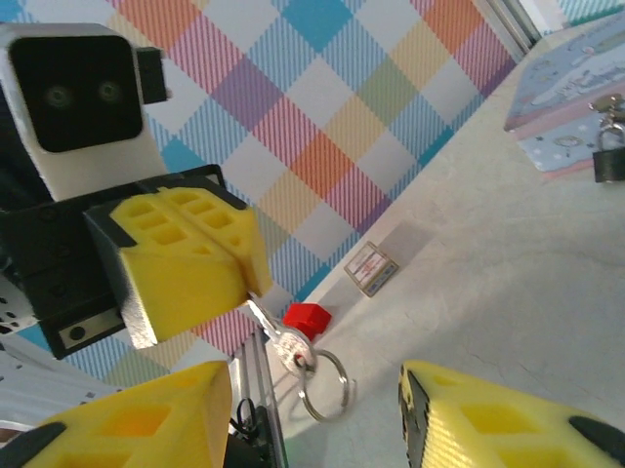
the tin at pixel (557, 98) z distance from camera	0.357 metres
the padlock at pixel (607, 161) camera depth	0.333 metres
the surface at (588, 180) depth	0.365 metres
